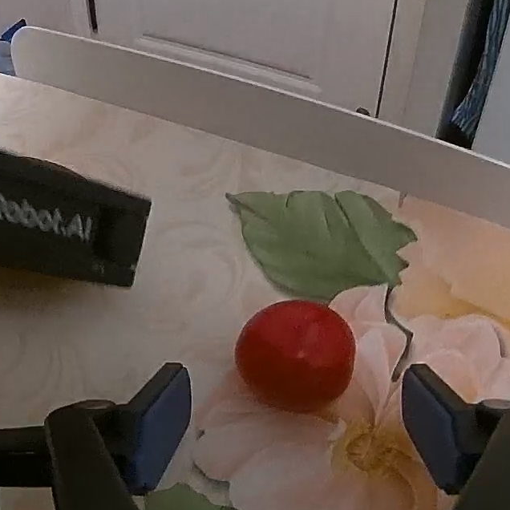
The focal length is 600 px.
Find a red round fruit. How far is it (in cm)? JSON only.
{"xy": [294, 356], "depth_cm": 16.0}
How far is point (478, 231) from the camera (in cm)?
21.1
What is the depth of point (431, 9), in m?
0.25
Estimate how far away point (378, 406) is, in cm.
17.3
